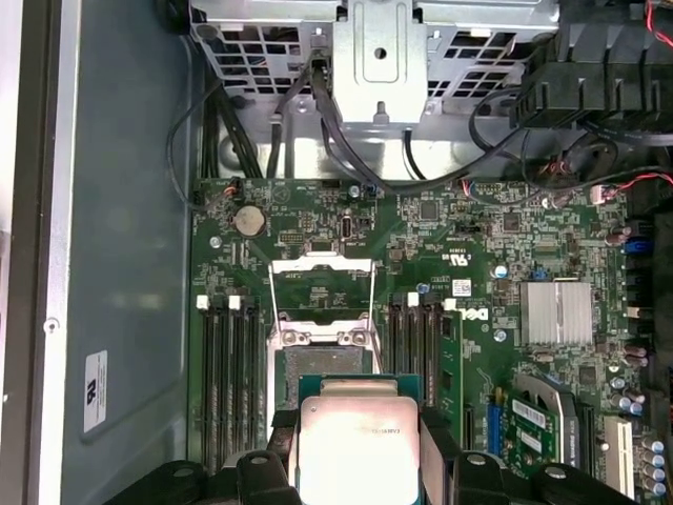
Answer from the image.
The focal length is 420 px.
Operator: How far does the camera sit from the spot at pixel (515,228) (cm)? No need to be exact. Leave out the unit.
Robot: 29
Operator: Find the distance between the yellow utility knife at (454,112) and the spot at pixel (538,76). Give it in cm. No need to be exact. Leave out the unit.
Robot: can't see any yellow utility knife
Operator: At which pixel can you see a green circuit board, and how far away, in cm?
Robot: (472,231), 28 cm
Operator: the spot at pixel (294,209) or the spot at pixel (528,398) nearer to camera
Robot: spot at pixel (528,398)
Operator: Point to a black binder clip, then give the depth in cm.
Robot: not visible
